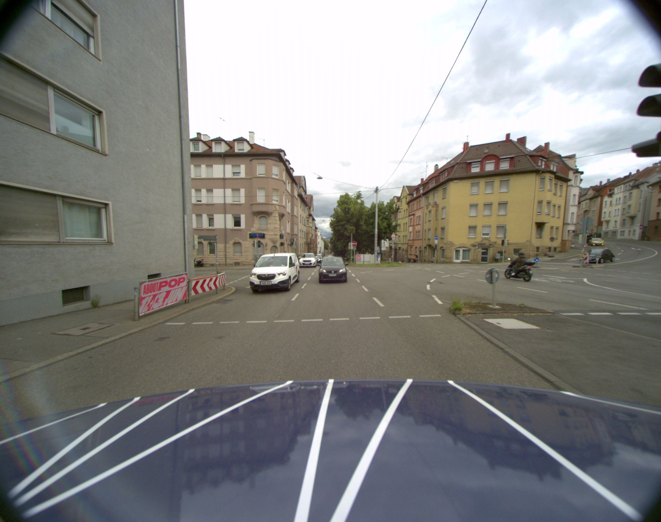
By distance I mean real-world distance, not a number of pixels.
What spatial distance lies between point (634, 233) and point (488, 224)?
184 feet

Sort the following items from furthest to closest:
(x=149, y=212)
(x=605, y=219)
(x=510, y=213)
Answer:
1. (x=605, y=219)
2. (x=510, y=213)
3. (x=149, y=212)

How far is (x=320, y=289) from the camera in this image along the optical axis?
11.5 m

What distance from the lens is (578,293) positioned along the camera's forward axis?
876 centimetres

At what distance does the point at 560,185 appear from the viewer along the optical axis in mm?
34482

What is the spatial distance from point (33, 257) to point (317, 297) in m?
7.80

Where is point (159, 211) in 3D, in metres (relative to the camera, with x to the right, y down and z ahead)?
(-6.89, -2.09, 9.26)

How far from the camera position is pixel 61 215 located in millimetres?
6176

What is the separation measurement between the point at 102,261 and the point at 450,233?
38.7 metres

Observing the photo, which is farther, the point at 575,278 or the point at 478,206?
the point at 478,206

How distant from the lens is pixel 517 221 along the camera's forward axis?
106ft

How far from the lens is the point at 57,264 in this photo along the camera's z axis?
5853mm

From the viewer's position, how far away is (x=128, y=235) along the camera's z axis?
788 centimetres

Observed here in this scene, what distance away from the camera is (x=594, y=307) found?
645 centimetres

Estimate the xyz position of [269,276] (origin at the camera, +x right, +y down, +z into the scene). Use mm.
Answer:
(-2768, 586, 10242)

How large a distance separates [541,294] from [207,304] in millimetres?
11979

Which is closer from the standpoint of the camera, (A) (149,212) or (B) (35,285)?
(B) (35,285)

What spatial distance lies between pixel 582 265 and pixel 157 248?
3246 cm

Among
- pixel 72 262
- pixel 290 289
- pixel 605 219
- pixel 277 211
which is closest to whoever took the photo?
pixel 72 262

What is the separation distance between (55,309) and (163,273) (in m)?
3.79

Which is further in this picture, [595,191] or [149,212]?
[595,191]

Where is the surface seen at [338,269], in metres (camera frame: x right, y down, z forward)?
(0.39, 0.32, 13.77)

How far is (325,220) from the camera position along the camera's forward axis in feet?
143
